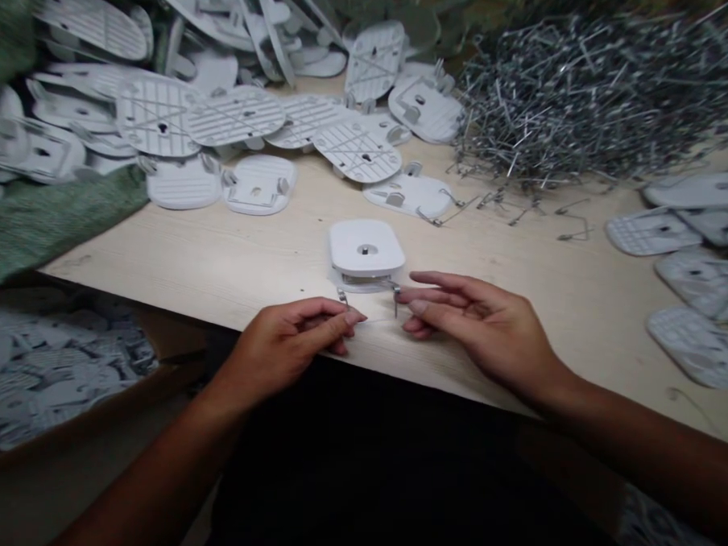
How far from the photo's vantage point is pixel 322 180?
35.7 centimetres

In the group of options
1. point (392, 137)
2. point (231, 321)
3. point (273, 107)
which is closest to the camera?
point (231, 321)

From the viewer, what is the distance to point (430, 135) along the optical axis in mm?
395

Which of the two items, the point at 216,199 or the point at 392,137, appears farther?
the point at 392,137

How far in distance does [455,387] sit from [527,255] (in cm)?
24.3

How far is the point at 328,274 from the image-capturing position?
0.315 meters

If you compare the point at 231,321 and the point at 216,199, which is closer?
the point at 231,321

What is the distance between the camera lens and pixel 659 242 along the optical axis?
1.234 ft

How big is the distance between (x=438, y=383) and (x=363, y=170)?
355mm

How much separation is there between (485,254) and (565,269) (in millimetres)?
109

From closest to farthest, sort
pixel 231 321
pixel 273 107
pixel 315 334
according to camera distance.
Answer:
pixel 315 334
pixel 231 321
pixel 273 107

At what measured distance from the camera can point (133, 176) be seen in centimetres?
30.9

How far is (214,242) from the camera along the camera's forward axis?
309 mm

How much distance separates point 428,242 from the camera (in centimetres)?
34.9

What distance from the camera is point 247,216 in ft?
1.070

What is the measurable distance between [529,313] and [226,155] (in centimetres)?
44.0

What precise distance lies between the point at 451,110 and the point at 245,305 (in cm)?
46.8

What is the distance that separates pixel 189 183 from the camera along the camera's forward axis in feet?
1.075

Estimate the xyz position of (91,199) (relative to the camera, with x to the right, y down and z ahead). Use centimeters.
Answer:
(-31.5, -11.2, 27.7)

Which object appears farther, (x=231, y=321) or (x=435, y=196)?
(x=435, y=196)

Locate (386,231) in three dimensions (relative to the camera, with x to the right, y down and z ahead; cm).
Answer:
(2.6, -6.6, 30.7)

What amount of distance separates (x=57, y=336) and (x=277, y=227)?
0.779 metres

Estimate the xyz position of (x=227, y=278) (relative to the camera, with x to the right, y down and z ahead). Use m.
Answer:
(-0.164, 0.009, 0.296)
